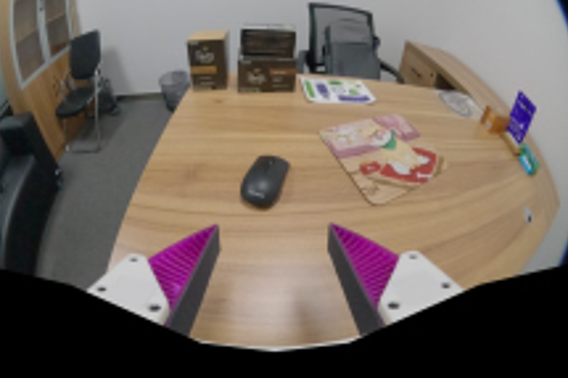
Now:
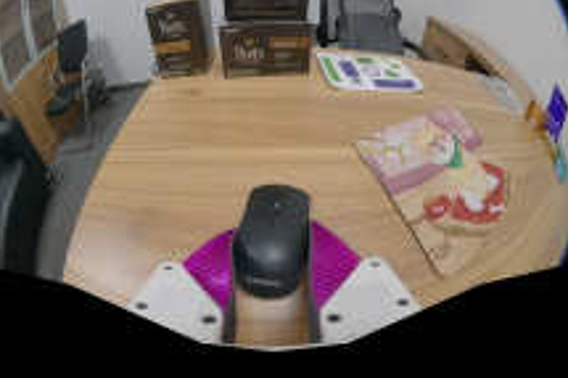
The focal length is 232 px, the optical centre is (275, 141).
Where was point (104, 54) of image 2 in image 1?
[113, 65]
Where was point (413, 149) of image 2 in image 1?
[357, 136]
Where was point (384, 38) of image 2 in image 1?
[362, 62]
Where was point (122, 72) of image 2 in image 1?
[129, 84]
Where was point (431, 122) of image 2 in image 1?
[375, 122]
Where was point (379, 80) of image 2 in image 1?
[342, 96]
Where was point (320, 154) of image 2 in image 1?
[298, 137]
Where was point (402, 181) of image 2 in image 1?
[347, 152]
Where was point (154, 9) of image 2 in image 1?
[194, 42]
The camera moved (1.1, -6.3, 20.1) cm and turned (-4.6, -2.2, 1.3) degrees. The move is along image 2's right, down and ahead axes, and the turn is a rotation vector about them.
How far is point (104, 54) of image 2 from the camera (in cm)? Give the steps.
Same point in image 1: (113, 65)
Lens distortion: too large to triangulate
Depth ≈ 146.0 cm
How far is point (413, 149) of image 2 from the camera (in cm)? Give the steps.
Same point in image 1: (357, 136)
Lens distortion: too large to triangulate
Depth ≈ 26.7 cm
